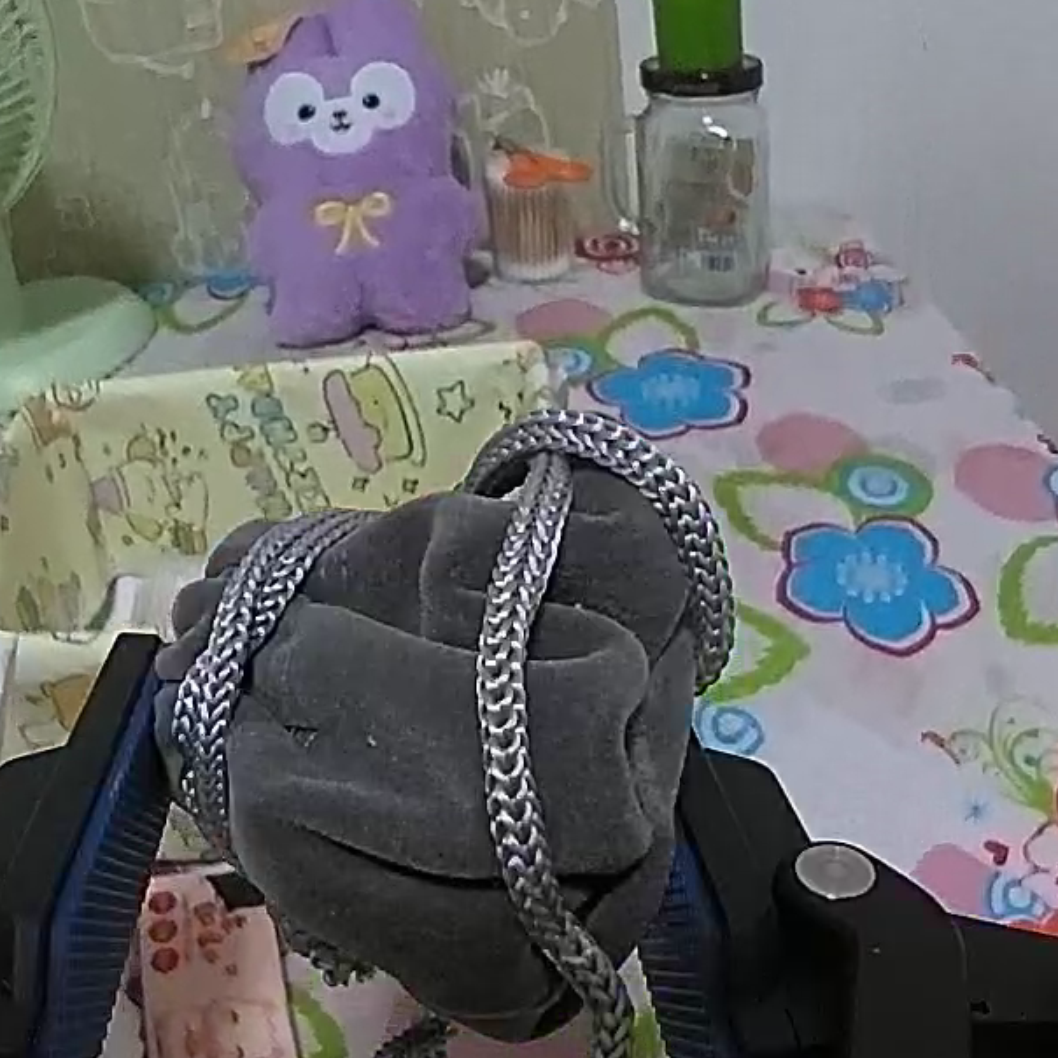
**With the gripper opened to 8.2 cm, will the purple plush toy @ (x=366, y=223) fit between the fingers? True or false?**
false

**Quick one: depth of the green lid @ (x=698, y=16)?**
55.0 cm

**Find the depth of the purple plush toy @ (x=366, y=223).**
61.2 cm

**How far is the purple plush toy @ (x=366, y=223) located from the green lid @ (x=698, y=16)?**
22.1 cm

